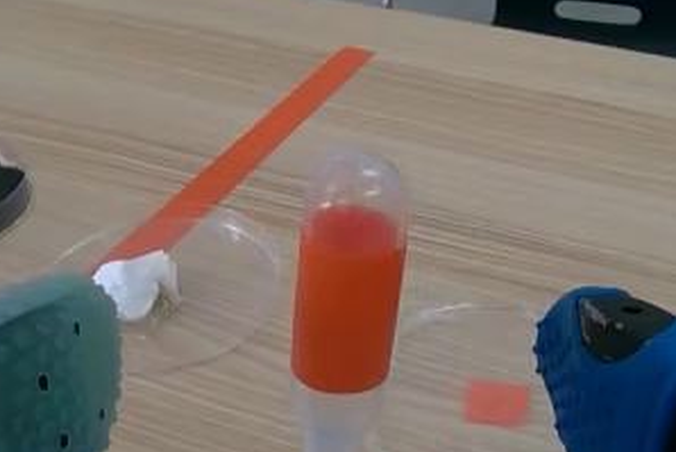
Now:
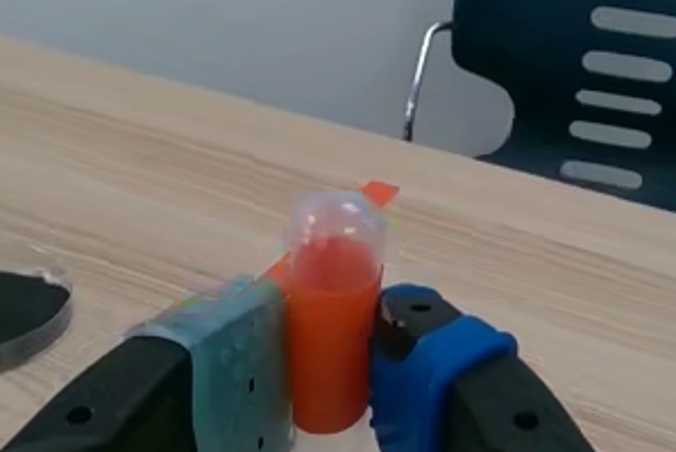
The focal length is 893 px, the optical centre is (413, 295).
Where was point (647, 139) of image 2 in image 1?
[637, 15]
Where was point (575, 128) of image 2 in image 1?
[561, 8]
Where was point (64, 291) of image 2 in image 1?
[19, 173]
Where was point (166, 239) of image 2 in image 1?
[129, 116]
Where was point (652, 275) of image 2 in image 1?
[650, 118]
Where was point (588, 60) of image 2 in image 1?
out of view
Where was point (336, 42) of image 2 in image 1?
out of view
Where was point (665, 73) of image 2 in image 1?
out of view
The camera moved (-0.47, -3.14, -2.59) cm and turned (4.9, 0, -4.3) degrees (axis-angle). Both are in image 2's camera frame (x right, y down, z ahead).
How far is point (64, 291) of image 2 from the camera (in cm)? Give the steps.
Match in image 1: (19, 173)
Lens distortion: small
With the camera's turn undone = (19, 173) rotated by (-4.9, 0, 4.3) degrees = (30, 221)
Disparity in y = 221 − 291 = -70 px
Pixels from centre = 221 − 295 = -74 px
Depth = (focal length × move down − pixels from centre × move ahead) ÷ disparity = (893 × (-3.14) − (-74) × (-2.59)) ÷ (-70) = (-2804.02 − 191.66) ÷ (-70) = -2995.68 ÷ (-70) = 42.8 cm
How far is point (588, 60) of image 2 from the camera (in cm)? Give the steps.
Match in image 1: out of view, so can't triangulate
Estimated depth ≈ 109.9 cm
